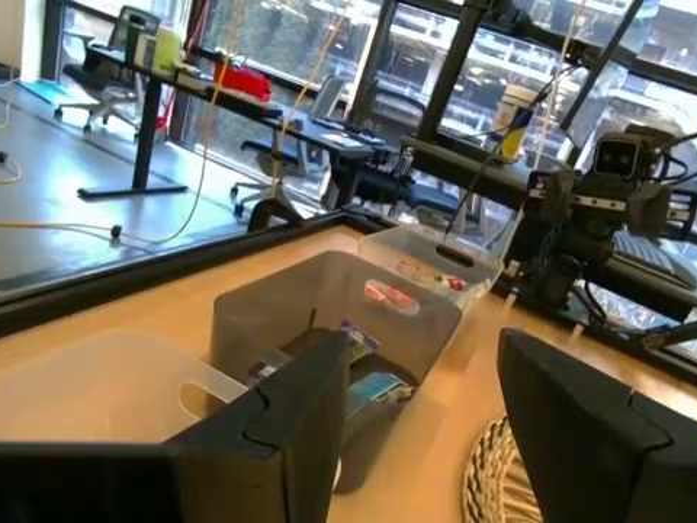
How far does the point at (15,378) lie from the point of view of this shot? Give it in cm. Reply in plain English.
Answer:
About 20.9 cm.
Taking the point at (537,490) as the closer one, how much farther is the point at (190,144)? Give it in cm. Reply in plain English.
Answer:
Looks like 374.9 cm.
Work out whether the point at (675,231) or the point at (388,180) is the more distant one. Reply in plain English.
Answer:
The point at (388,180) is the more distant one.
Distance of the point at (537,490) relative to the point at (388,180)? Give it in cm. Reply in plain English.
Answer:
Around 242.1 cm.
Is it the case that the point at (449,90) is closer to the camera than the point at (25,196)? Answer yes or no.
Answer:
yes
